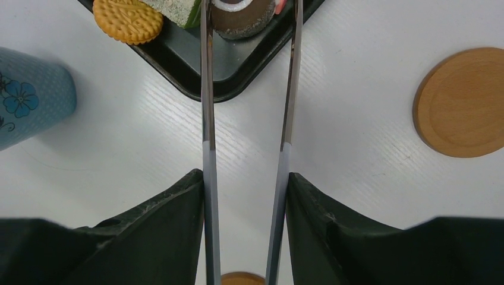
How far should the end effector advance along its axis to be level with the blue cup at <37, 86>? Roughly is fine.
0.07 meters from the fingertips.
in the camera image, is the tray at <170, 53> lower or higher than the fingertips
In the camera image, the tray at <170, 53> appears higher than the fingertips.
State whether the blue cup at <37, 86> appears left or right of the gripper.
It's left for the blue cup at <37, 86>.
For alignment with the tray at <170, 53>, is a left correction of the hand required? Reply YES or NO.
YES
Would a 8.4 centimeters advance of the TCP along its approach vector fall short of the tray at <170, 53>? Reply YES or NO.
YES
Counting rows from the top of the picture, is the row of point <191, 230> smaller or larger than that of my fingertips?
The row number is larger for point <191, 230>.
